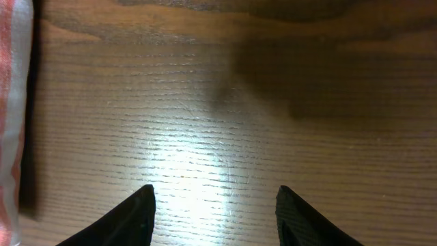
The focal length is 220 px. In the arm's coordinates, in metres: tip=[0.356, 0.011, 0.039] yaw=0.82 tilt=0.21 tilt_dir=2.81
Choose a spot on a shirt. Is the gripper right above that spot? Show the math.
Shirt: at (10, 102)
Spot straight below the gripper: (223, 157)
Offset right in the picture ≈ -0.147 m
Offset up in the picture ≈ 0.033 m
Picture right, in the arm's axes = (cos(yaw), sin(yaw)) = (cos(0.82), sin(0.82)) = (0.682, 0.731)
Picture up, in the arm's axes = (-sin(yaw), cos(yaw)) = (-0.731, 0.682)
Move = offset right × picture right + offset up × picture up = -0.147 × (0.682, 0.731) + 0.033 × (-0.731, 0.682) = (-0.124, -0.085) m
Goal = tip + move = (0.356, 0.011) + (-0.124, -0.085) = (0.232, -0.074) m
Length of the move = √((-0.124)² + (-0.085)²) = 0.150 m
Lined up (within 0.02 m)? 0.150 ≥ 0.02, so no
